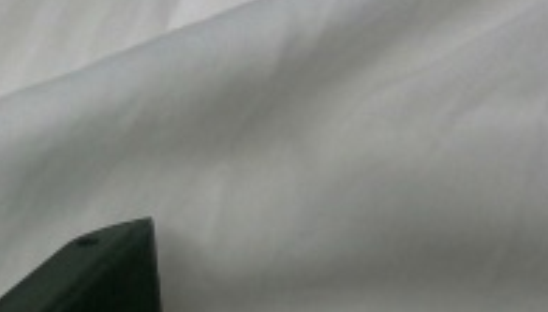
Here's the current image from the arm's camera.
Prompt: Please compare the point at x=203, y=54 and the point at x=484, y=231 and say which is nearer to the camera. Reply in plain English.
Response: The point at x=484, y=231, by the look of it.

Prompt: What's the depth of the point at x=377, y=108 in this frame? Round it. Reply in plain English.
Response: That's 5 inches.

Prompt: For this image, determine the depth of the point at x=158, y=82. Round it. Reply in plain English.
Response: Looks like 6 inches.

